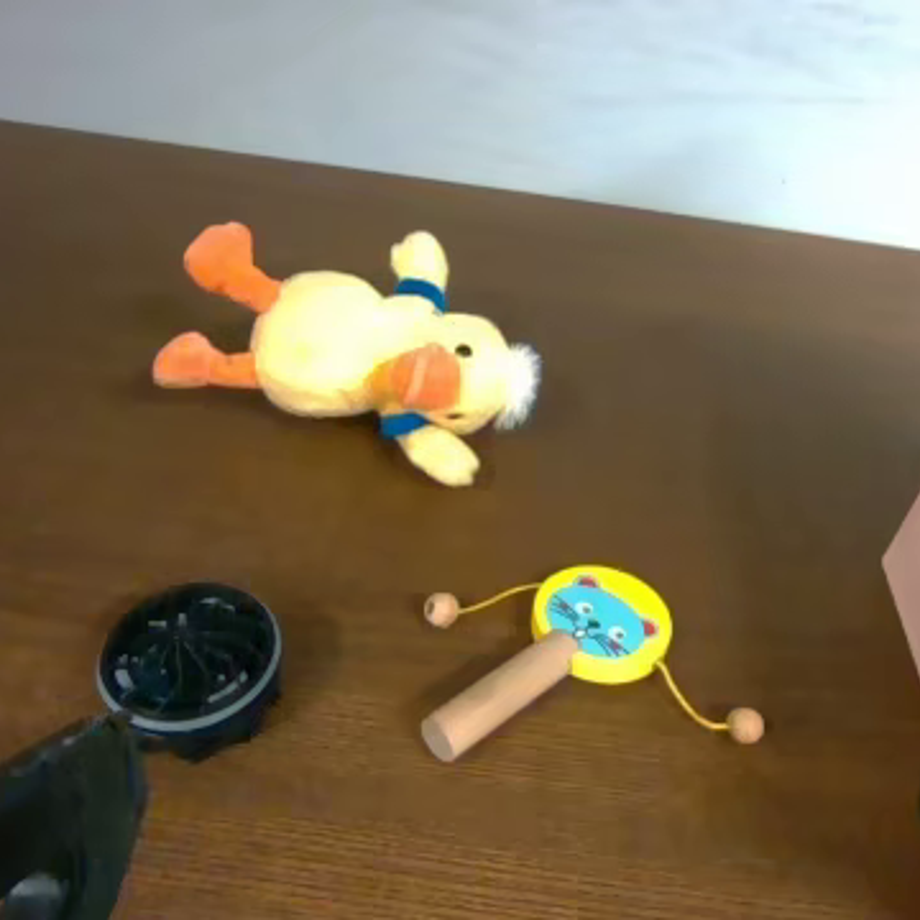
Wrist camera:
| the yellow plush duck lateral side vs the fingertips | Left |
| fingertip approach distance the wooden handle | 0.122 m |
| fingertip approach distance the yellow plush duck | 0.251 m |
